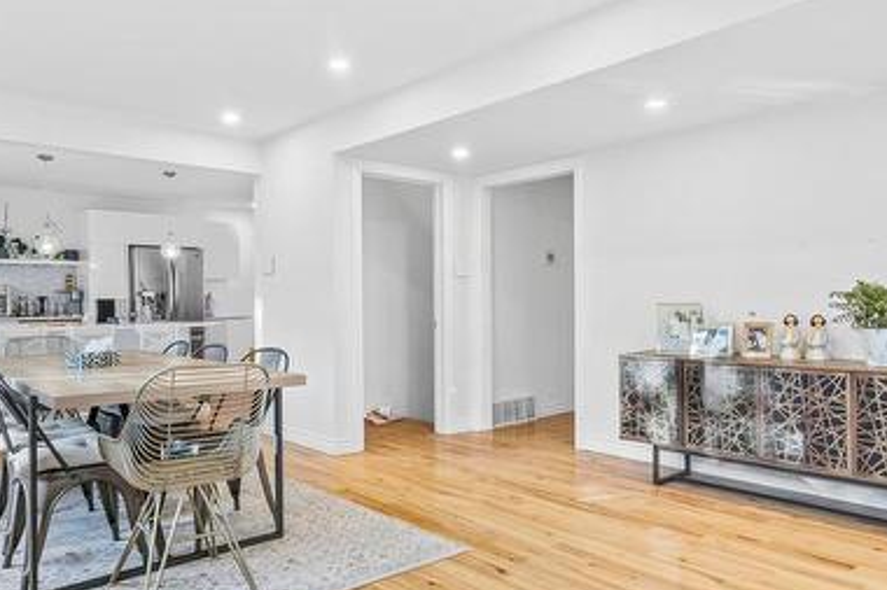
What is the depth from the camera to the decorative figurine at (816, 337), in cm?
375.0
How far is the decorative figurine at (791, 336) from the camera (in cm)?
385.2
